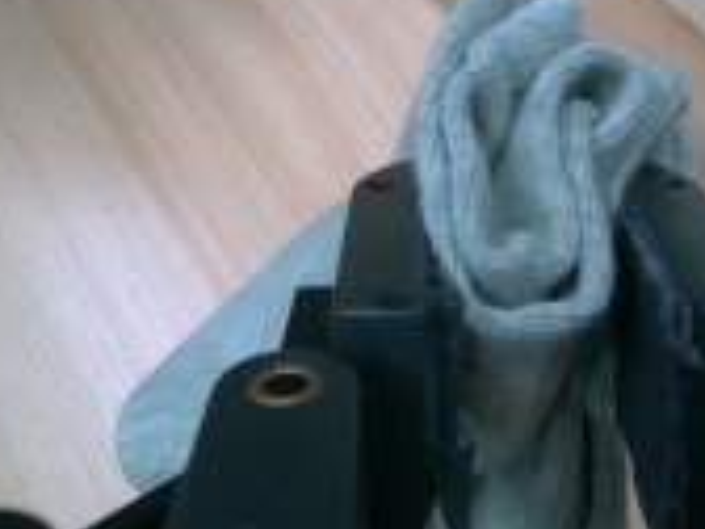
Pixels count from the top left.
<question>Which one is farther, camera-wise: the rolled grey-green sock seen at (530, 174) or the spot at (279, 203)?
A. the rolled grey-green sock seen at (530, 174)
B. the spot at (279, 203)</question>
<answer>B</answer>
<question>Is the spot at (681, 224) at less than 0.06 meters from the camera?
A. No
B. Yes</question>
<answer>A</answer>
<question>Would the spot at (522, 396) be more than 0.05 meters from the camera in this shot?
A. No
B. Yes</question>
<answer>B</answer>
<question>Which is closer to the camera if you compare the spot at (459, 186) and the spot at (94, 421)?
A. the spot at (459, 186)
B. the spot at (94, 421)</question>
<answer>A</answer>
<question>Along the viewing direction, how far away is the spot at (10, 123)?
A. 0.485 meters
B. 0.152 meters
C. 0.272 meters</question>
<answer>C</answer>
<question>At what distance from the camera does the spot at (518, 484) appear?
A. 0.056 meters
B. 0.093 meters</question>
<answer>B</answer>
